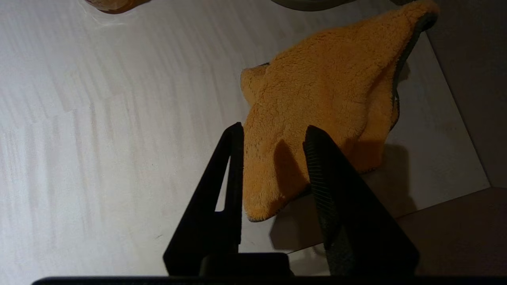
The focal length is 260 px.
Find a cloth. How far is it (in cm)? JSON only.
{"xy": [320, 102], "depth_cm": 19.9}
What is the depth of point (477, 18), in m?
0.217
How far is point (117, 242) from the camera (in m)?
0.250
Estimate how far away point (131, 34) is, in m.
0.270
